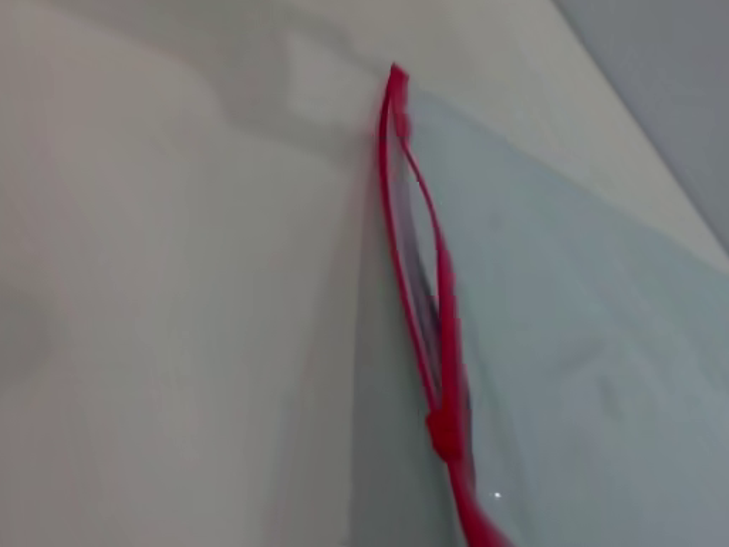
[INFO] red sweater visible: NO
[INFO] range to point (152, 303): 0.258m
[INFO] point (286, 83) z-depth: 0.355m
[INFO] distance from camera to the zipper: 0.329m
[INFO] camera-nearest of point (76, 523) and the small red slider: point (76, 523)
